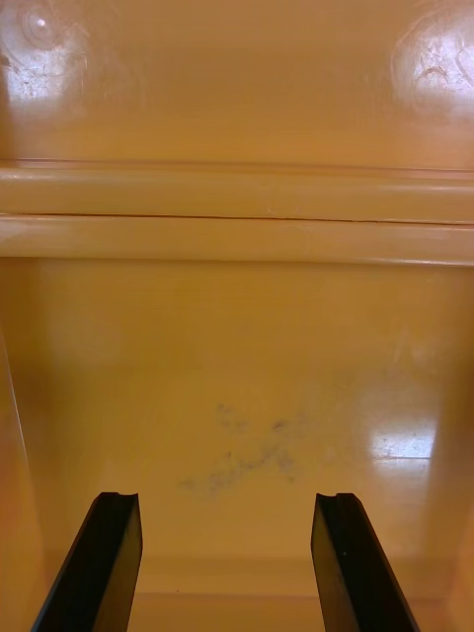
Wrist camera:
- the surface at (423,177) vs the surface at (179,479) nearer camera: The surface at (423,177).
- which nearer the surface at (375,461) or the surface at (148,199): The surface at (148,199).
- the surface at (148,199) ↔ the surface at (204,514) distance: 21.9 cm.
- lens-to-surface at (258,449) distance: 24.6 cm.
